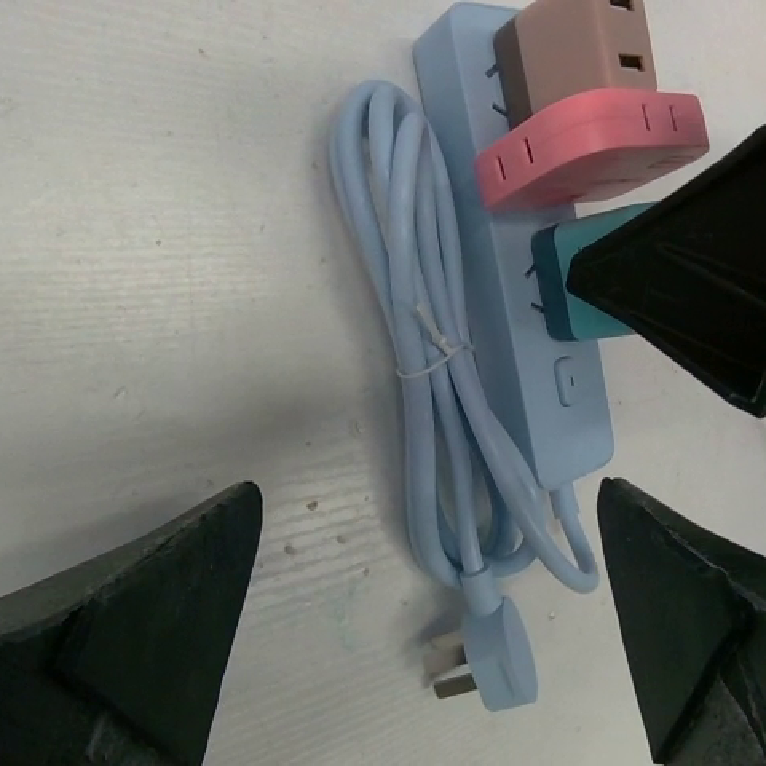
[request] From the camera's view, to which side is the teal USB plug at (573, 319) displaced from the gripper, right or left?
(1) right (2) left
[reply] 1
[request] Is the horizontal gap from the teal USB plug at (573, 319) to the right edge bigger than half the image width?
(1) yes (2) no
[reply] 2
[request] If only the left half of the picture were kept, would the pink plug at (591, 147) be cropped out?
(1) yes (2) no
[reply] 1
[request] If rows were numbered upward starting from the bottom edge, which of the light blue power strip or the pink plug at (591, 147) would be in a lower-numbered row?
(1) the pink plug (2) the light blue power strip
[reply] 2
